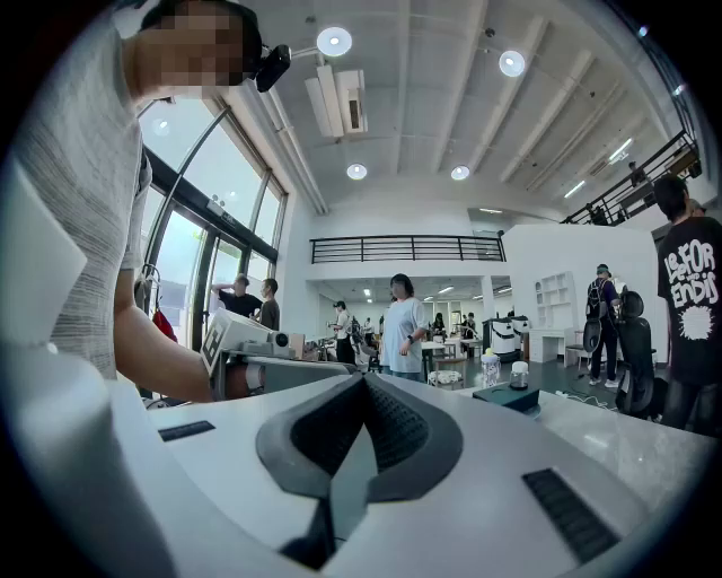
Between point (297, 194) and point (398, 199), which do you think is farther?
point (398, 199)

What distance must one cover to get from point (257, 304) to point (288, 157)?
3308 mm

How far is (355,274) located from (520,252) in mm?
4617

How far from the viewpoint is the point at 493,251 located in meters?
4.42

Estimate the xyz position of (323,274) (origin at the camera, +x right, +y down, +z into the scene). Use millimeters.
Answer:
(-1158, -390, 4738)

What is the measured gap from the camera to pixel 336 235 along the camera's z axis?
194.73 inches

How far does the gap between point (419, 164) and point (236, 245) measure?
546.2 cm

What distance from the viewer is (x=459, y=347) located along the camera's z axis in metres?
4.41

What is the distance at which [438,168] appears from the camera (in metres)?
4.56

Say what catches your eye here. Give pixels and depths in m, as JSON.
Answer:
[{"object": "box", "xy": [504, 395], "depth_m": 0.468}]

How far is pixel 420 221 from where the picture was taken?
15.603 feet

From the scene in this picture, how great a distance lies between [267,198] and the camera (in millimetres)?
3410

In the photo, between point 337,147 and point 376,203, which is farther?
point 376,203

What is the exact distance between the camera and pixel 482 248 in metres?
4.50

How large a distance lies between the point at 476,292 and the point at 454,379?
5.06 meters

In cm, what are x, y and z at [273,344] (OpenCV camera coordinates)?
(-11.4, 7.1, 19.5)

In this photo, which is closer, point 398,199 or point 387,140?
point 387,140

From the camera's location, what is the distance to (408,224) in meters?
4.78
